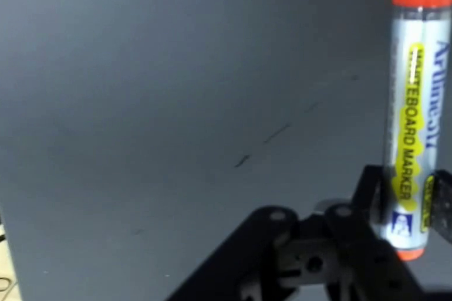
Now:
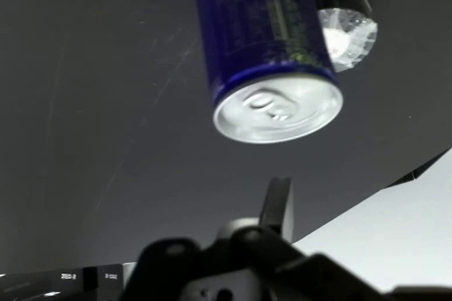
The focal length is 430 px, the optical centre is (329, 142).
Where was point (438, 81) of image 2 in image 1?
out of view
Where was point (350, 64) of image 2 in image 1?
out of view
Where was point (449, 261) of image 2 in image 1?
out of view
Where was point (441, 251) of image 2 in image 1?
out of view
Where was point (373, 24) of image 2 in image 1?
out of view
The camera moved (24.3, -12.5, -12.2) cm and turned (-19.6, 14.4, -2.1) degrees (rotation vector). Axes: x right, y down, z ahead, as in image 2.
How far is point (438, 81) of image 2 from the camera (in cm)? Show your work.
Same point in image 1: out of view, so can't triangulate
Depth by eye ≈ 41.3 cm
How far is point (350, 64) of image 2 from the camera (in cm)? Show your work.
Same point in image 1: out of view, so can't triangulate
Depth by eye ≈ 31.6 cm
